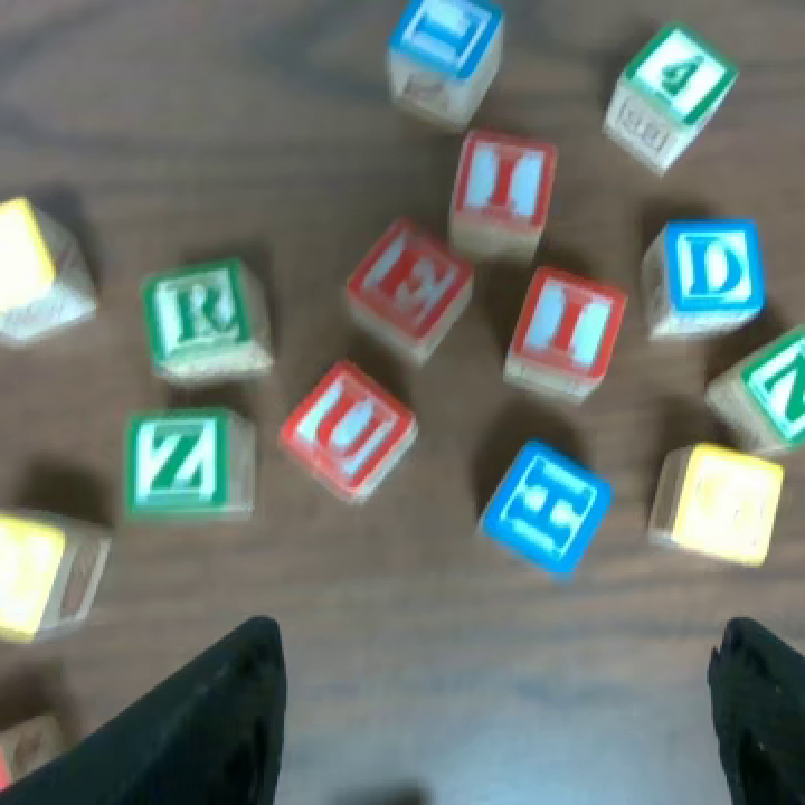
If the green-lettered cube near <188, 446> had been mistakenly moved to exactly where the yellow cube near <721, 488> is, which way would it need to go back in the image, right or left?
Left
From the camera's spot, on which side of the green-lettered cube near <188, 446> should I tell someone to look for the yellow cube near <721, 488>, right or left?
Right
